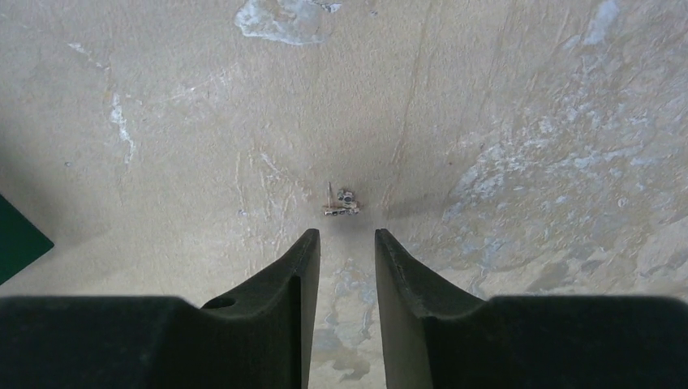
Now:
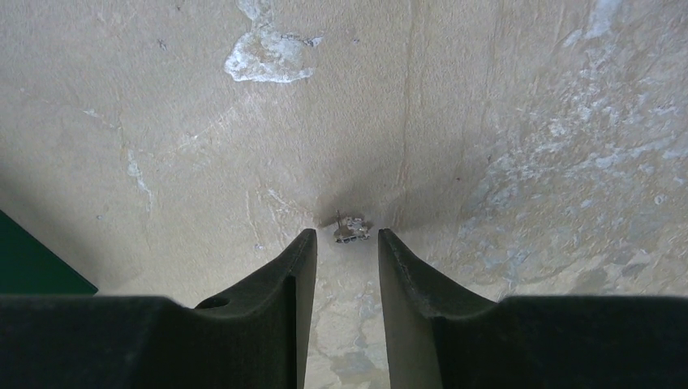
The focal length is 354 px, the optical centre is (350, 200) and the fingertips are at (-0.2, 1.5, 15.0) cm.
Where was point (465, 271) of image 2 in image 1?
[443, 254]
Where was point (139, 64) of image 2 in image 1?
[140, 2]
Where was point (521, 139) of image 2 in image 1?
[513, 132]
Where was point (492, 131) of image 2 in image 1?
[488, 121]
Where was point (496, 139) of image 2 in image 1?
[490, 129]
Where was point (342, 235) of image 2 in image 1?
[330, 207]
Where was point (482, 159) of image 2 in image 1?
[475, 146]
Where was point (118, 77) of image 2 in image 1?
[114, 12]
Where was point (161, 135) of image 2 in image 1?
[154, 83]
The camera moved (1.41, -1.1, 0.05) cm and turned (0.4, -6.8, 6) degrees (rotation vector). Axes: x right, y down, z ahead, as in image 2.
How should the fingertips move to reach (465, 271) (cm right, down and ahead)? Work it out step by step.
Match in image 1: (443, 254)
Lens distortion: small
Corrected for the turn = (443, 254) rotated by (-0.4, 6.8, -6) degrees = (495, 246)
Disparity in x = 495 - 465 = 30 px
Pixels from centre = 495 - 350 = 145 px
Depth = (focal length * move right - pixels from centre * move ahead) / disparity = (354 * 1.41 - 145 * 0.05) / 30 = (499.14 - 7.25) / 30 = 491.89 / 30 = 16.4 cm
Right of the camera = (x - centre x) * depth / focal length = (465 - 350) * 16.4 / 354 = 5.3 cm
Down from the camera = (y - centre y) * depth / focal length = (271 - 200) * 16.4 / 354 = 3.3 cm
From the fingertips = (right, down, depth) - fingertips = (5.3, 3.3, 16.4) - (-0.2, 1.5, 15.0) = (5.5, 1.8, 1.4) cm
Would closing now pinch that exact spot? no
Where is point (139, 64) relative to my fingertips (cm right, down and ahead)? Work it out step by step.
Match in image 1: (140, 2)
Lens distortion: small
Corrected for the turn = (140, 2) rotated by (-0.4, 6.8, -6) degrees = (176, 37)
Disparity in x = 176 - 139 = 37 px
Pixels from centre = 176 - 350 = -174 px
Depth = (focal length * move right - pixels from centre * move ahead) / disparity = (354 * 1.41 - (-174) * 0.05) / 37 = (499.14 - (-8.7)) / 37 = 507.84 / 37 = 13.7 cm
Right of the camera = (x - centre x) * depth / focal length = (139 - 350) * 13.7 / 354 = -8.2 cm
Down from the camera = (y - centre y) * depth / focal length = (64 - 200) * 13.7 / 354 = -5.3 cm
From the fingertips = (right, down, depth) - fingertips = (-8.2, -5.3, 13.7) - (-0.2, 1.5, 15.0) = (-8.0, -6.8, -1.3) cm
Would closing now pinch that exact spot? no
